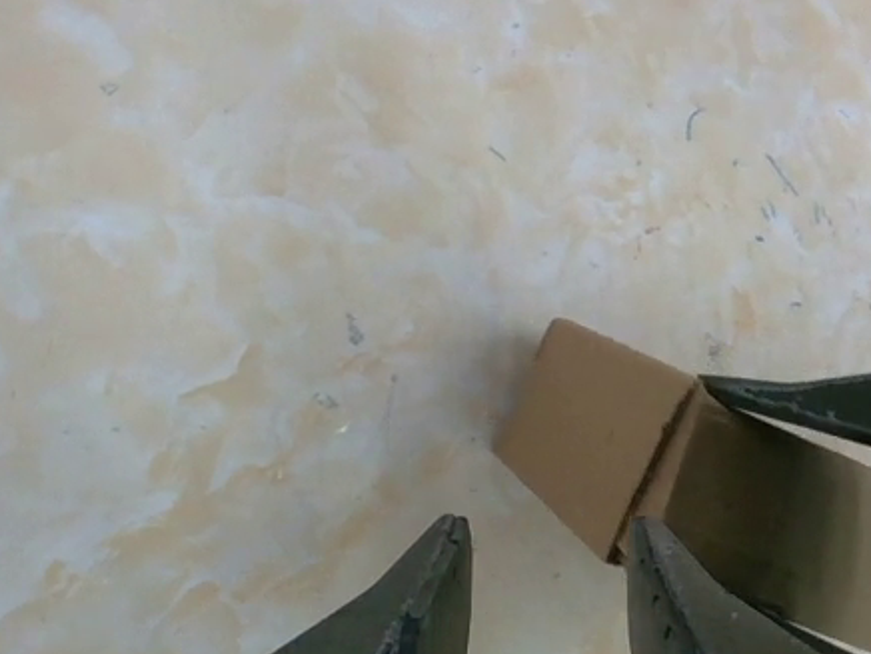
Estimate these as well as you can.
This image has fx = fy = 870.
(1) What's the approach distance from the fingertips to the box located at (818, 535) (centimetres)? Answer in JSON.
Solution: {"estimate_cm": 4.5}
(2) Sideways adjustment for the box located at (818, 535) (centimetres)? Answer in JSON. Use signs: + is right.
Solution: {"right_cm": 7.3}
